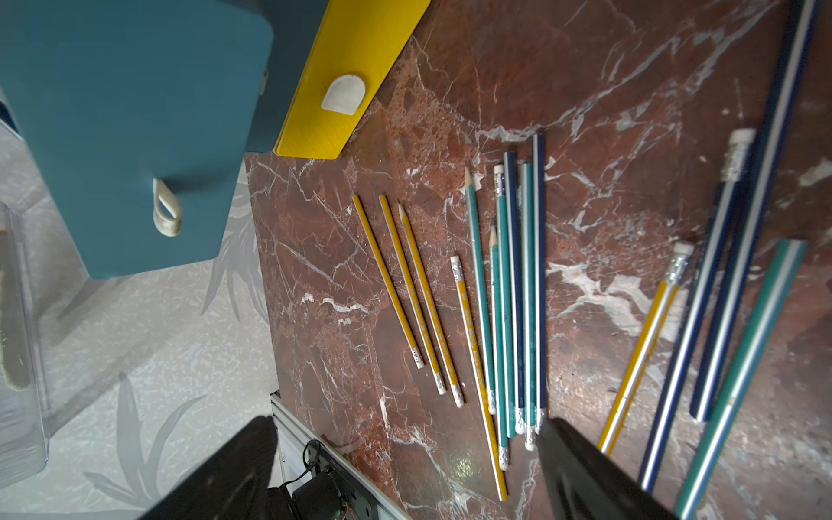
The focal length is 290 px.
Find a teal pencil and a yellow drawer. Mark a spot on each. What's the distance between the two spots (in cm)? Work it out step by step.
Teal pencil: at (507, 315), depth ≈ 21.2 cm
Yellow drawer: at (365, 31), depth ≈ 22.0 cm
Difference across the image ≈ 22.3 cm
Depth difference = 22.0 − 21.2 = 0.8 cm
Straight-line distance = √(difference across the image² + depth difference²) = √(22.3² + 0.8²) = 22.3 cm
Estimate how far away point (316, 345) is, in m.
0.474
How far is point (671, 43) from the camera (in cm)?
13.7
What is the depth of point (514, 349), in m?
0.212
